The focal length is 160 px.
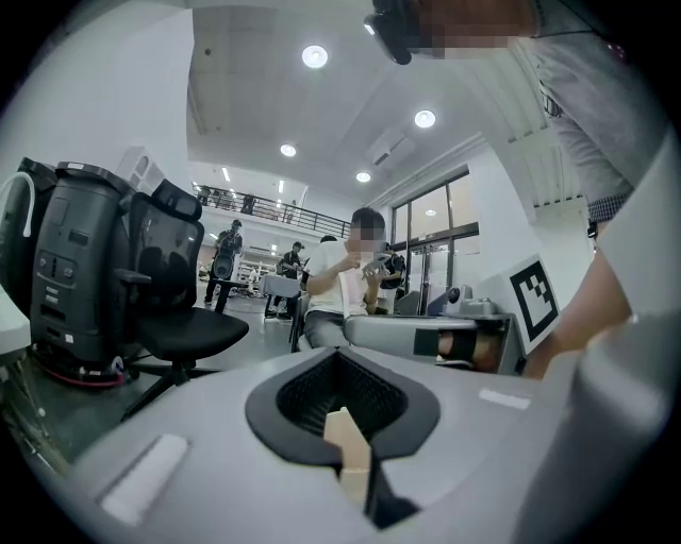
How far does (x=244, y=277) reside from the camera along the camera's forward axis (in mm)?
5269

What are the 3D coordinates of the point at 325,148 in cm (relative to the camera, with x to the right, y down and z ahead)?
(-47.7, -425.3, 478.5)

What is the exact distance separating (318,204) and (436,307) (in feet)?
20.68

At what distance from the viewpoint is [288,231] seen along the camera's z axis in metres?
5.63

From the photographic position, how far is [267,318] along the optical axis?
267.4 cm

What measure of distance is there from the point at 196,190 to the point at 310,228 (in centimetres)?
453.5

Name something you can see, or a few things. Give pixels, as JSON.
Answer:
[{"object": "black office chair", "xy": [176, 286]}]

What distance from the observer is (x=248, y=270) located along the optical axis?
538.0cm

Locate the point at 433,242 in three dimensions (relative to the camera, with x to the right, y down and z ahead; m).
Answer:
(2.849, -0.842, 4.412)

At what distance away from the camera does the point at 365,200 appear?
6924mm

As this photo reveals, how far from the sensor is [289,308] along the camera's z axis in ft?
9.98

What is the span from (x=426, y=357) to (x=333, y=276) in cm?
78.2

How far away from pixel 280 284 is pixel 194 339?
221.0 cm

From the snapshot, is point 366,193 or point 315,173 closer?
point 315,173

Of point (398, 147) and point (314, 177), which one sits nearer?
point (398, 147)

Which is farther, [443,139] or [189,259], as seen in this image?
[443,139]

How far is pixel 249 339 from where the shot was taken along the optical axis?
164.0 centimetres

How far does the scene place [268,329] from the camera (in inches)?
82.85
